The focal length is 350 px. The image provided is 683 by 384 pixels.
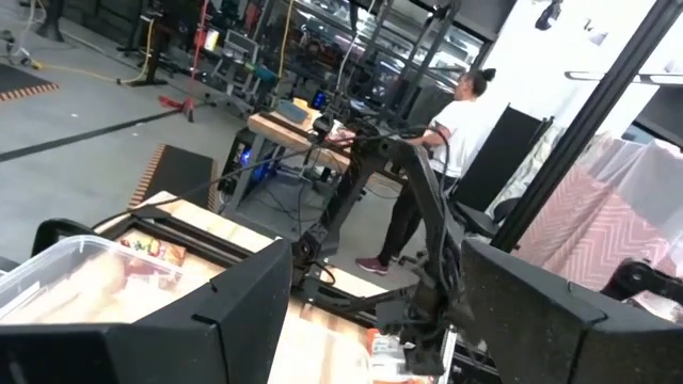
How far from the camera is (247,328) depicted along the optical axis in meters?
0.07

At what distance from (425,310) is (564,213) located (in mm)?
3322

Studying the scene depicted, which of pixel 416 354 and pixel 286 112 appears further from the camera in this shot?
pixel 286 112

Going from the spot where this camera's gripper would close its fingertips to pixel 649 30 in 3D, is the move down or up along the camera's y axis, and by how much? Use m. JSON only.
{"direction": "up", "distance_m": 0.305}

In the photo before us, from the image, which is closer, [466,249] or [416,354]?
[466,249]

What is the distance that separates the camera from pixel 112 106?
3380 mm

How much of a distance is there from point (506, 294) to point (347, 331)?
75.3 centimetres

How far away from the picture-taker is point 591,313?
0.200 feet

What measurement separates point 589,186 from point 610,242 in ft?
2.49

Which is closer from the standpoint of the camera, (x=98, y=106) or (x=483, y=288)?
(x=483, y=288)

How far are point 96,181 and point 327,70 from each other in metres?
3.13

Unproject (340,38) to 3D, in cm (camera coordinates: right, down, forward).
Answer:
(-4.9, -204.5, 449.8)

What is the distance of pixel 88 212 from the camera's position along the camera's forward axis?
6.618 feet

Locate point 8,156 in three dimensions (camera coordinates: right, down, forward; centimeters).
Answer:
(-208.3, -24.2, 211.5)

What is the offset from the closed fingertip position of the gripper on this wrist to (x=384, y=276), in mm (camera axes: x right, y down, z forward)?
(327, 668, 2805)

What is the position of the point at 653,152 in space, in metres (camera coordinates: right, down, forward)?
(2.495, -0.350, 2.758)

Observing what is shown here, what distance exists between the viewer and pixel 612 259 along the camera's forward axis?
2588 mm

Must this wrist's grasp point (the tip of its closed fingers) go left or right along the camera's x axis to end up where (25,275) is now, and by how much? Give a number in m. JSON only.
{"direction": "left", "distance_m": 0.367}

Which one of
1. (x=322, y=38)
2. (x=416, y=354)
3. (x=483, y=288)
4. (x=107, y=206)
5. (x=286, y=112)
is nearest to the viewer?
(x=483, y=288)

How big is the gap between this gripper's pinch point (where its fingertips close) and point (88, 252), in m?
0.52

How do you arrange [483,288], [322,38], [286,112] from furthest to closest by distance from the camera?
[322,38], [286,112], [483,288]

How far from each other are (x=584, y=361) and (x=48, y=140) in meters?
3.24

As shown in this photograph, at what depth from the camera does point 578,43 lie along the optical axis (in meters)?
4.37

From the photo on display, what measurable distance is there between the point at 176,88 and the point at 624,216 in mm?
5175

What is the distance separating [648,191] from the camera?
2.66 metres

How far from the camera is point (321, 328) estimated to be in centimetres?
74.3

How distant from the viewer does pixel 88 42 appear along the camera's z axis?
14.810ft
